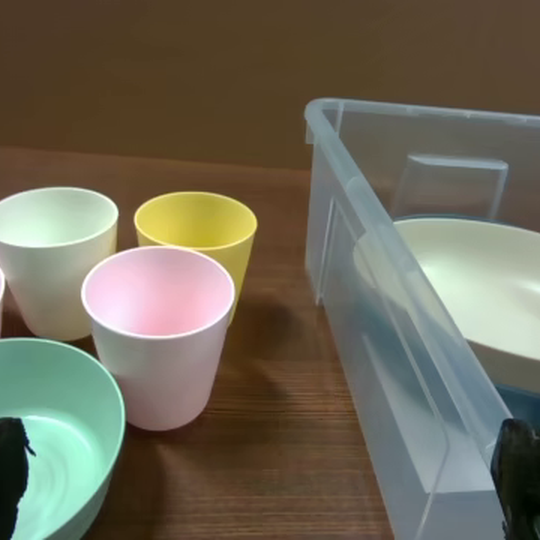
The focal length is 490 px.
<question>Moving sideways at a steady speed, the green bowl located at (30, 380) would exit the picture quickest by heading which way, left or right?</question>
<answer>left</answer>
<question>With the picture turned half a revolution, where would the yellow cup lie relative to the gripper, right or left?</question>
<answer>right</answer>
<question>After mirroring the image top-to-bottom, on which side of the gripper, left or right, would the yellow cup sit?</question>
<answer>left</answer>
